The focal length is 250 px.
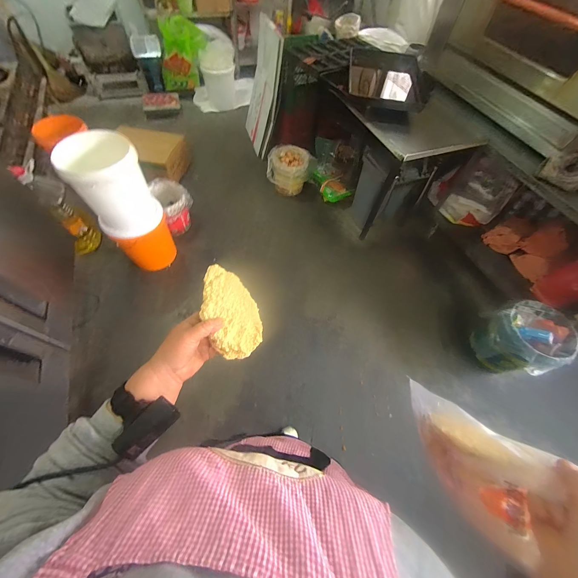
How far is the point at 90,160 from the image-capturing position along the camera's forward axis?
1169mm

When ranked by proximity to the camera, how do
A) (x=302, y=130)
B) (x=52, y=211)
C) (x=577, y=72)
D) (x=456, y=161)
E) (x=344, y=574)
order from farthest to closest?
(x=302, y=130) → (x=456, y=161) → (x=52, y=211) → (x=577, y=72) → (x=344, y=574)

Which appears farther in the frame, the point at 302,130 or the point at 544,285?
the point at 302,130

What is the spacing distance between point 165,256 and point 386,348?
58.90 inches

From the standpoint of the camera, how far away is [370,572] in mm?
190

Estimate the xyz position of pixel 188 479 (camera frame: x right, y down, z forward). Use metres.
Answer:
(-0.093, 0.177, 0.235)

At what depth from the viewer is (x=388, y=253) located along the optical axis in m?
1.849

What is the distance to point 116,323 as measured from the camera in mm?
1517

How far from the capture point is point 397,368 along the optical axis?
1.502 m

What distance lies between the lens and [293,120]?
2.050 m

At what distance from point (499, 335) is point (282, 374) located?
1094mm

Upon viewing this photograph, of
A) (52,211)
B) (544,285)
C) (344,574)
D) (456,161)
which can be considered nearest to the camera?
(344,574)

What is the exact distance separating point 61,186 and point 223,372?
1.377 metres

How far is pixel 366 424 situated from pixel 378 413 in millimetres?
84

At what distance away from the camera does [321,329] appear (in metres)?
1.485

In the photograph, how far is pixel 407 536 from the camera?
0.231m

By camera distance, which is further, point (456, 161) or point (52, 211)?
point (456, 161)

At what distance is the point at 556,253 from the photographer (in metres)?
1.433

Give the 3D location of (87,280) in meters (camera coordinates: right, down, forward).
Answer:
(-1.216, -0.050, 1.531)

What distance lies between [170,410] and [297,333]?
1142 mm

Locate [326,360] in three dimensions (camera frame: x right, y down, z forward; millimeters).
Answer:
(202, 387, 1377)

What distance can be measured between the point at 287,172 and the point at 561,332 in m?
1.848
